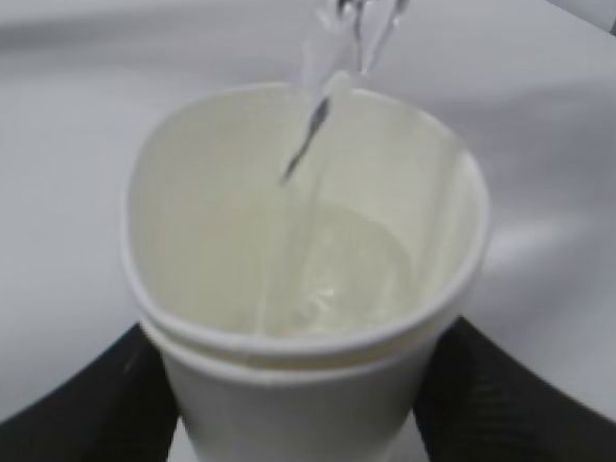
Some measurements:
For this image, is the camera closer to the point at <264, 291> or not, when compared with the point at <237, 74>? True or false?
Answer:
true
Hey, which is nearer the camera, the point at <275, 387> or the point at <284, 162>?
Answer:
the point at <275, 387>
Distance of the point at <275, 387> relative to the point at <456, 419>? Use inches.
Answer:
1.5 in
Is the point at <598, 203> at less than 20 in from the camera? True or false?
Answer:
true
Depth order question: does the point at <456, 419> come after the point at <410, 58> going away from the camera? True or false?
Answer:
false
